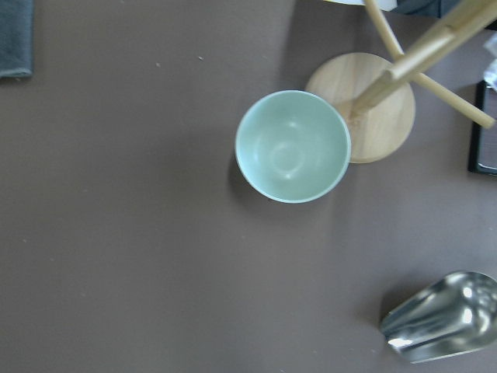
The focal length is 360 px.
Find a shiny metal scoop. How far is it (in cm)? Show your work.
Pixel: (447, 320)
Opposite edges: (434, 284), (449, 355)
Span in pixels = √((449 - 434)² + (355 - 284)²) = 73 px
Actual span ≈ 9.0 cm
Depth = focal length · actual span / span in pixels = 360 · 9.0 / 73 = 44.4 cm
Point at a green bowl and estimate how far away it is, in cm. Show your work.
Pixel: (292, 143)
Opposite edges: (235, 146), (350, 146)
Span in pixels = 350 - 235 = 115 px
Actual span ≈ 13.4 cm
Depth = focal length · actual span / span in pixels = 360 · 13.4 / 115 = 41.9 cm
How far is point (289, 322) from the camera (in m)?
0.453
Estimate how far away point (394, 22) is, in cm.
49.8
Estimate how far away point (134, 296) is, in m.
0.446
